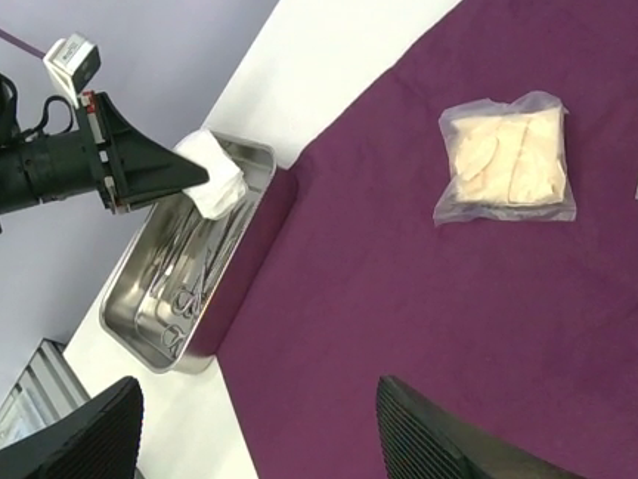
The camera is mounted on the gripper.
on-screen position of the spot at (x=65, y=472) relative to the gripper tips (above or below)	Below
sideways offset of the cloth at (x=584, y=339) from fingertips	Right by 20 centimeters
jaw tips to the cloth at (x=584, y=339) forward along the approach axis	14 centimeters
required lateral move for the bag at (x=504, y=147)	Right
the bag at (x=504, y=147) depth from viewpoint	40 centimeters
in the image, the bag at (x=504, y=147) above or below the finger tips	Above
